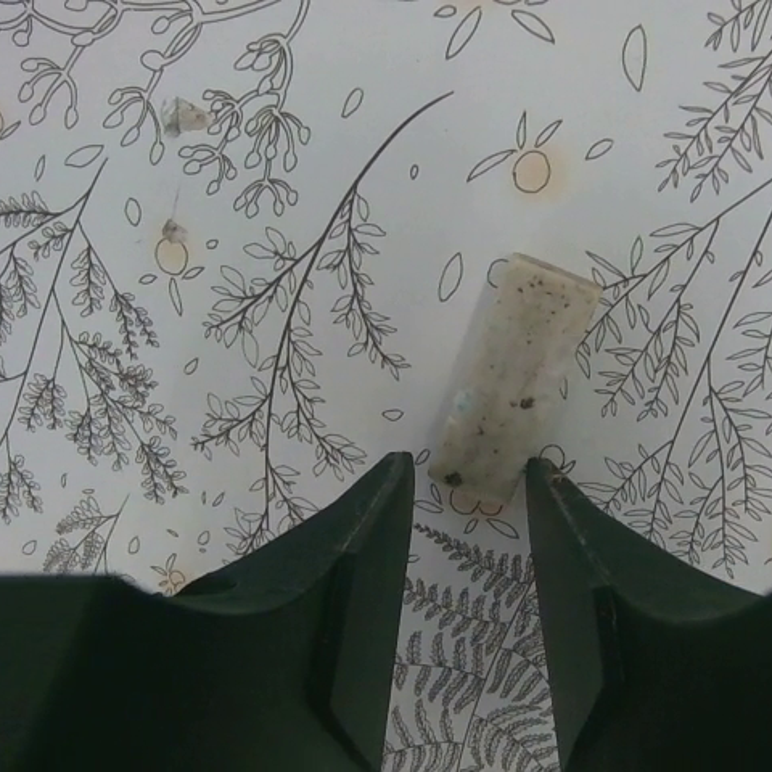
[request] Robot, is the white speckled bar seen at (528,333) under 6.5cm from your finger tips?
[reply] yep
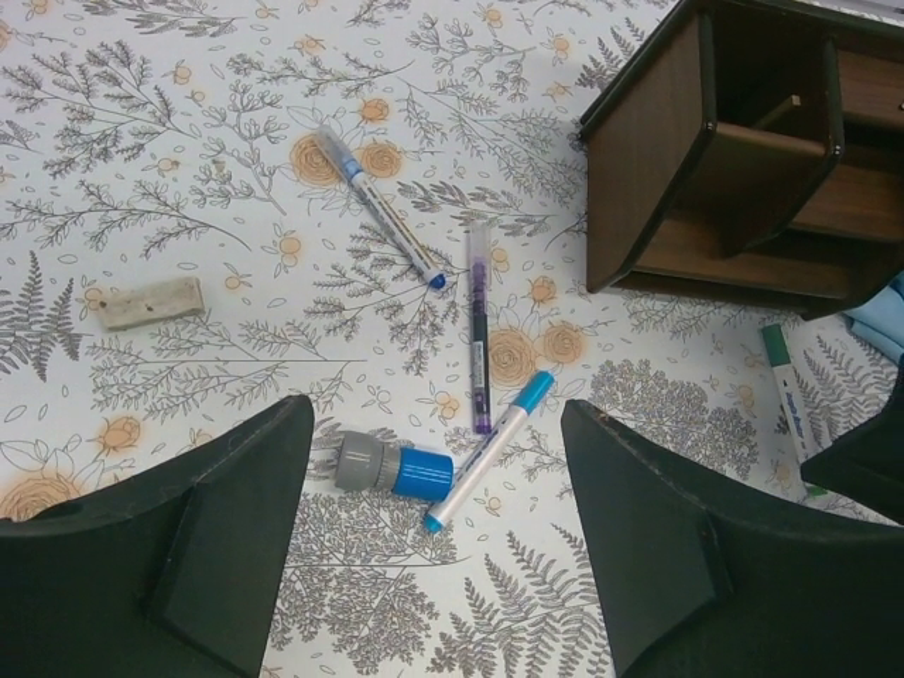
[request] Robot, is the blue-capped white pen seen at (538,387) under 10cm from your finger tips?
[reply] nope
